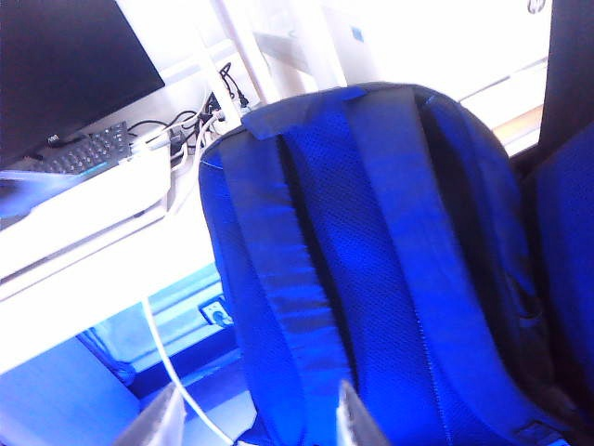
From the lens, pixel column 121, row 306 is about 23.5 inches away.
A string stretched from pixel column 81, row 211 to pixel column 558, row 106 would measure 28.4 inches.
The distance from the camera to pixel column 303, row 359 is 16.9 inches.
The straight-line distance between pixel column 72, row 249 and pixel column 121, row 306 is 6.9 inches.
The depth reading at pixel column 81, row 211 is 28.9 inches.
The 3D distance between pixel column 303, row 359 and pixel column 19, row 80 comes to 32.6 inches.
